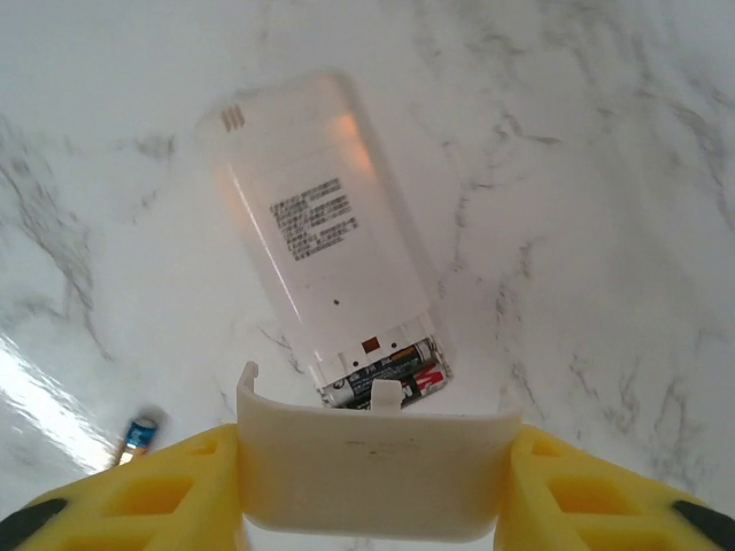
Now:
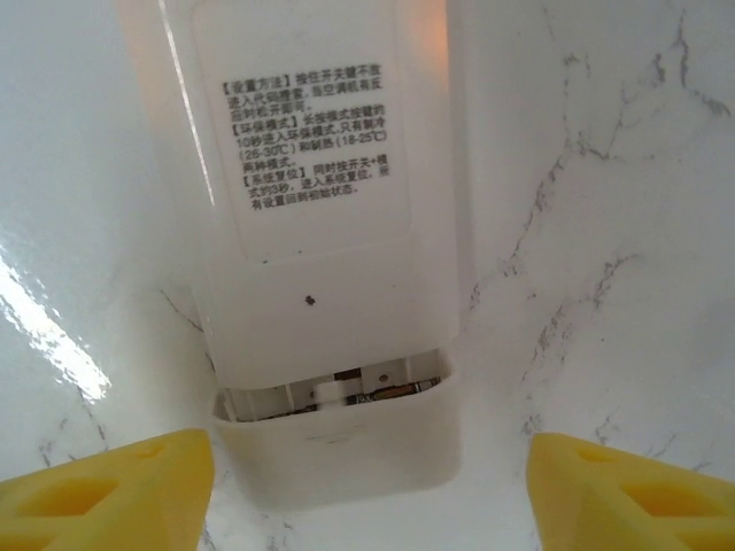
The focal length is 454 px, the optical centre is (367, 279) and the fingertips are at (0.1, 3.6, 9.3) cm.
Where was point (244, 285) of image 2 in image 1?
[300, 302]
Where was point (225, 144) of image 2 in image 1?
[276, 234]
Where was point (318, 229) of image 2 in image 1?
[330, 263]
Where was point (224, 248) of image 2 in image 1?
[286, 285]
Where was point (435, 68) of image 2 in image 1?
[367, 172]
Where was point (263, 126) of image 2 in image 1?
[292, 220]
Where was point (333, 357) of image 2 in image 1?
[358, 332]
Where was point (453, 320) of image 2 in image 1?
[422, 298]
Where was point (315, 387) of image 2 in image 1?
[355, 358]
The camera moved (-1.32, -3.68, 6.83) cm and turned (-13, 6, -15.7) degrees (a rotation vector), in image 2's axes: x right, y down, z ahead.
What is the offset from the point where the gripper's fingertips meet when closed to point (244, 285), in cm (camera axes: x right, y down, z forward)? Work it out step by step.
Match in image 1: (300, 302)
Lens distortion: small
Without the rotation = (300, 302) rotated by (13, -6, 15.7) degrees = (260, 172)
Parallax in y = 172 - 285 = -113 px
Pixels from centre = 172 - 279 = -107 px
Depth = (focal length × move down - pixels from centre × move ahead) / parallax = (454 × (-3.68) - (-107) × 6.83) / (-113) = (-1670.72 - (-730.81)) / (-113) = -939.91 / (-113) = 8.3 cm
Right of the camera = (x - centre x) × depth / focal length = (244 - 367) × 8.3 / 454 = -2.2 cm
Down from the camera = (y - centre y) × depth / focal length = (285 - 279) × 8.3 / 454 = 0.1 cm
From the fingertips = (right, down, depth) - fingertips = (-2.2, 0.1, 8.3) - (0.1, 3.6, 9.3) = (-2.3, -3.5, -1.0) cm
Is that point where the fingertips would close? no
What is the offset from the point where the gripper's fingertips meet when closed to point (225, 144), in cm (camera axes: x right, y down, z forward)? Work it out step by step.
Match in image 1: (276, 234)
Lens distortion: small
Without the rotation = (276, 234) rotated by (13, -6, 15.7) degrees = (251, 92)
Parallax in y = 92 - 144 = -52 px
Pixels from centre = 92 - 279 = -187 px
Depth = (focal length × move down - pixels from centre × move ahead) / parallax = (454 × (-3.68) - (-187) × 6.83) / (-52) = (-1670.72 - (-1277.21)) / (-52) = -393.51 / (-52) = 7.6 cm
Right of the camera = (x - centre x) × depth / focal length = (225 - 367) × 7.6 / 454 = -2.4 cm
Down from the camera = (y - centre y) × depth / focal length = (144 - 279) × 7.6 / 454 = -2.3 cm
From the fingertips = (right, down, depth) - fingertips = (-2.4, -2.3, 7.6) - (0.1, 3.6, 9.3) = (-2.5, -5.9, -1.7) cm
Is that point where the fingertips would close? no
